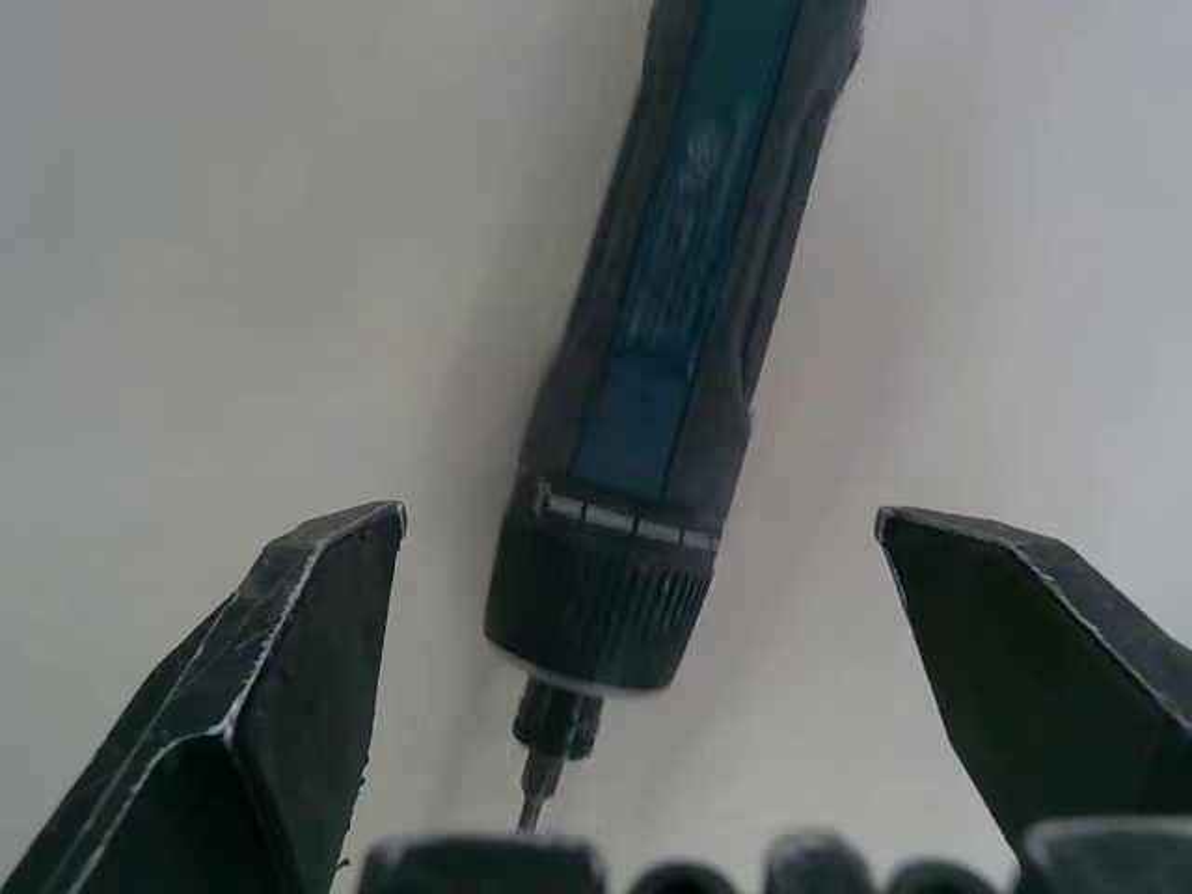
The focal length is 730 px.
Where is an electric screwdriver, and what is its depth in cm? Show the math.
Location: (636, 442)
Opposite edges: (547, 374), (750, 431)
Size in the image = √((750 − 547)² + (431 − 374)²) = 211 px
True size ≈ 3.8 cm
Distance = focal length × true size / size in the image = 730 × 3.8 / 211 = 13.1 cm
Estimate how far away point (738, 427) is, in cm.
12.9
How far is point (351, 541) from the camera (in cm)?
8.2
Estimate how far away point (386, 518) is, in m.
0.10
